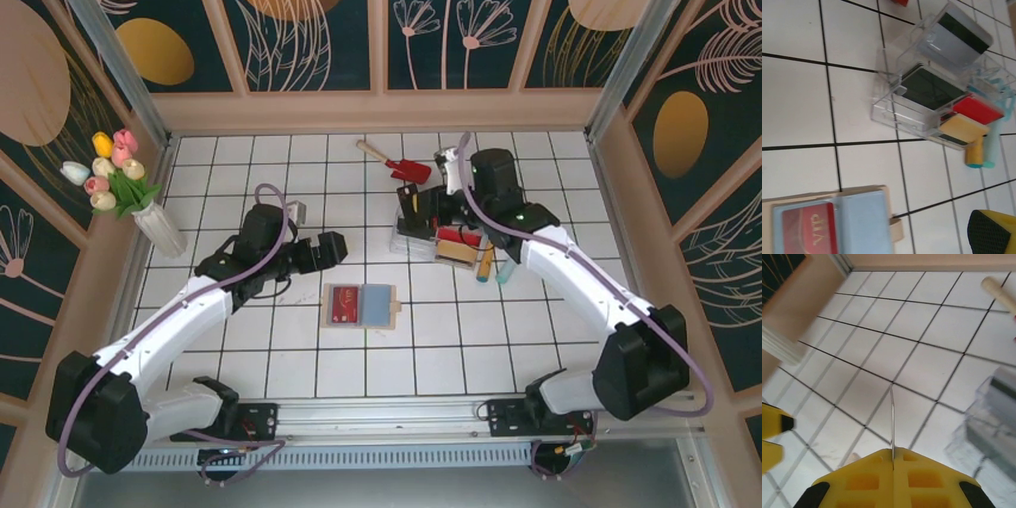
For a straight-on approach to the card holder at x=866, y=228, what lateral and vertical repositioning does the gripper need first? right 0.9cm / down 13.1cm
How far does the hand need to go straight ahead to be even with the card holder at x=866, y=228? 11.2cm
